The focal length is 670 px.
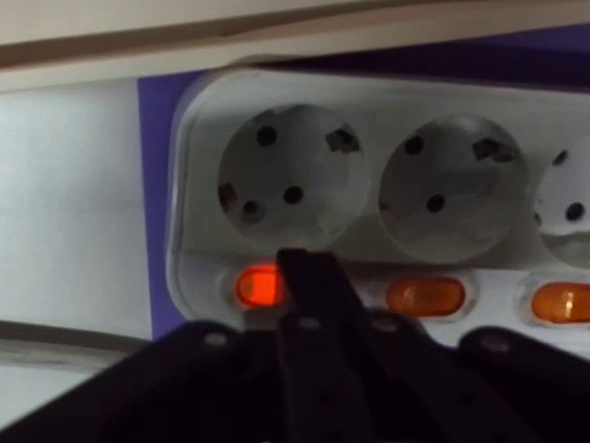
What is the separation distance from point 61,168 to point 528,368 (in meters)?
0.140

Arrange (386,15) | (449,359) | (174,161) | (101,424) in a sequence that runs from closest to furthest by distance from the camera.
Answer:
(101,424) → (449,359) → (174,161) → (386,15)

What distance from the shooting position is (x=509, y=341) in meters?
0.128

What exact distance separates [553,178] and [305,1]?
8.8cm

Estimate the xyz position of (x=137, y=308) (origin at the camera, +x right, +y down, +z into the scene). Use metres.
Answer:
(-0.052, 0.029, 0.216)

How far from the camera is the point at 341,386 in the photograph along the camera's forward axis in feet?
0.336

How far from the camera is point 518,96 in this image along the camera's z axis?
0.181 m

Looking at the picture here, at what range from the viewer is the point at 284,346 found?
121mm

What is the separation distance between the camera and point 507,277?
7.79 inches

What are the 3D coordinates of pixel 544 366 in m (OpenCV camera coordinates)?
(0.041, 0.025, 0.122)

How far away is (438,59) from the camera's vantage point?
0.211m

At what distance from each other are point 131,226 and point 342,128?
7.2cm

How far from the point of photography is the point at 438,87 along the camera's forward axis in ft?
0.583

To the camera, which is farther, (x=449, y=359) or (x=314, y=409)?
(x=449, y=359)

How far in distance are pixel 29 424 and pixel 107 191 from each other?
11.8cm

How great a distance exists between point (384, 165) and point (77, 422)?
0.112 metres

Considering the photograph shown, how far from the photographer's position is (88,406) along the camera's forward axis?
0.319 feet

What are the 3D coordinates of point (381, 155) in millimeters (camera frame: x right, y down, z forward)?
(22, -17, 180)

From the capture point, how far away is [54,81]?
178 millimetres

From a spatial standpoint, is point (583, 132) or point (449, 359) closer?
point (449, 359)

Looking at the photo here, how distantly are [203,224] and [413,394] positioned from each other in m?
0.086

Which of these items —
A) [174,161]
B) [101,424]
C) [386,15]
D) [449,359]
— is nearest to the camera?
[101,424]
